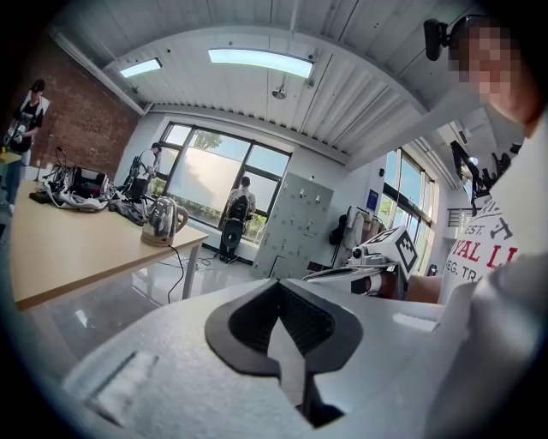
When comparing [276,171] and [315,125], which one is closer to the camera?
[315,125]

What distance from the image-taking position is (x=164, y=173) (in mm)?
2593

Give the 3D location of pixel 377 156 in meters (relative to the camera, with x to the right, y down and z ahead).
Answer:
(1.728, -1.028, 1.743)

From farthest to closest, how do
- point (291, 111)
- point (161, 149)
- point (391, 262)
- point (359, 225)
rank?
point (161, 149)
point (359, 225)
point (291, 111)
point (391, 262)

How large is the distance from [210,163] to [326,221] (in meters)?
2.902

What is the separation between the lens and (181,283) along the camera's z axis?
50.17 inches

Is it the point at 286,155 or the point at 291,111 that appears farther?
the point at 286,155

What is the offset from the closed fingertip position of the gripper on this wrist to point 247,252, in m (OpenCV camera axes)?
(-0.572, 0.656, 2.385)

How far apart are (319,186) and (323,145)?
1105 mm

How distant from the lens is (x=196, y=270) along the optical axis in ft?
5.337

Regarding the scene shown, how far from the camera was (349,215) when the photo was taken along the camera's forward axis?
2.397m

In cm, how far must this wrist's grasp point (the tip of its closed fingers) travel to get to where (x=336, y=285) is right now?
8.8

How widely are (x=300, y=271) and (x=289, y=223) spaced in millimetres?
848

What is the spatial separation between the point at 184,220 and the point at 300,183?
183.2 cm

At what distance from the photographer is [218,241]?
2.519 meters

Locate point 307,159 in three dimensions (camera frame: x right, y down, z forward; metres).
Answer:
(0.686, -1.206, 2.559)

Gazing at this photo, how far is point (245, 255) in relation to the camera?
2492 millimetres

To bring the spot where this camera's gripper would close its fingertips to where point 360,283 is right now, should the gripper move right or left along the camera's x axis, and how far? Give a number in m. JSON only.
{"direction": "right", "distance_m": 0.108}

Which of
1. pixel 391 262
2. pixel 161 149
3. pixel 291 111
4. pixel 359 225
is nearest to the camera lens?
pixel 391 262

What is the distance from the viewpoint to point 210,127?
8.519ft

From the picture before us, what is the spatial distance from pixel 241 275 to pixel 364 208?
2918 millimetres

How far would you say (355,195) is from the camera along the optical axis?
262.7 centimetres

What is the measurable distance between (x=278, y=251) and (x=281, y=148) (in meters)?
2.234

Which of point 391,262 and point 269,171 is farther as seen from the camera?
point 269,171

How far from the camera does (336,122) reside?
1.749 m

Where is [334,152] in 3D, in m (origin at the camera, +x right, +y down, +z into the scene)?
(1.276, -1.402, 2.486)

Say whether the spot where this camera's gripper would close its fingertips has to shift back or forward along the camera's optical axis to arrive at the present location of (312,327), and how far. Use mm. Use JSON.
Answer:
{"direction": "back", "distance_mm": 46}
